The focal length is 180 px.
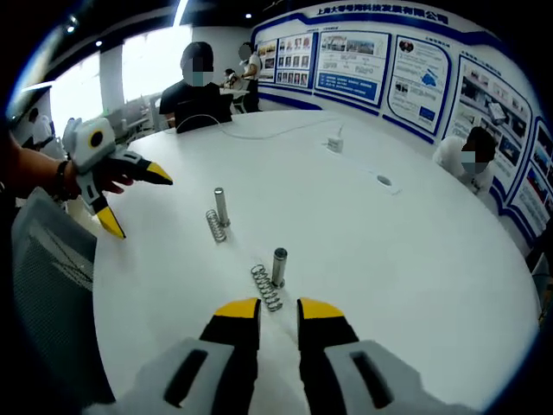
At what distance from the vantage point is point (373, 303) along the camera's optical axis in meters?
0.169

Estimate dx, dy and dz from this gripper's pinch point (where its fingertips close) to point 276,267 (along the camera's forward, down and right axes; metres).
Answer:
(0.030, -0.014, -0.006)

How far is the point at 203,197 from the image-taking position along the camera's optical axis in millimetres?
286

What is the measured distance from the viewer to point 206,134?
0.525 m

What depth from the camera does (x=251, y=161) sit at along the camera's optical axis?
38.8cm

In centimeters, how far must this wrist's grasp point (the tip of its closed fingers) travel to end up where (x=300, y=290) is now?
6.3

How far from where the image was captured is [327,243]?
23.4 cm

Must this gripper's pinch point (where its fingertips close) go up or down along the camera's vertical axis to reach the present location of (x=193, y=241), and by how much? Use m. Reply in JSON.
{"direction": "up", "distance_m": 0.025}

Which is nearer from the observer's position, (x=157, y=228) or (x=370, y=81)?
(x=157, y=228)

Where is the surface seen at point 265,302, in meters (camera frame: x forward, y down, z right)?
(0.170, 0.090, -0.014)

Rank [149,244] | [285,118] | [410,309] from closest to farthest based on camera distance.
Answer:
1. [410,309]
2. [149,244]
3. [285,118]

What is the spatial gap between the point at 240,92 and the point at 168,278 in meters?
2.276

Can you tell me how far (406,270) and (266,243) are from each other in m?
0.202

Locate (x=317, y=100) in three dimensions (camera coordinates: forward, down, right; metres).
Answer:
(2.464, -1.802, 0.608)

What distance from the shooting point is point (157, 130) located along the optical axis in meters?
1.018

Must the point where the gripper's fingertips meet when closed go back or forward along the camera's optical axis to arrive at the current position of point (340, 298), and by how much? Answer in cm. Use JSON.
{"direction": "forward", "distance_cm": 5.0}

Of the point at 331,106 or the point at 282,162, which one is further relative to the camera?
the point at 331,106

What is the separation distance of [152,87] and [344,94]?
12.990ft

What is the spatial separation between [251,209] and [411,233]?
0.276m

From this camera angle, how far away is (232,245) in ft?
0.720

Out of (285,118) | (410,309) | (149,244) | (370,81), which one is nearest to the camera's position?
(410,309)

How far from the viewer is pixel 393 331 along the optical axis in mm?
141

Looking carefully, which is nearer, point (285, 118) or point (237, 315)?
point (237, 315)

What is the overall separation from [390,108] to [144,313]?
2.431 meters

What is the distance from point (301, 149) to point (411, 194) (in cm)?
30.6

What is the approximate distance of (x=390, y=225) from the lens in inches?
10.55

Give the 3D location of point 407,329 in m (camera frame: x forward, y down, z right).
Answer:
(0.139, 0.135, 0.149)
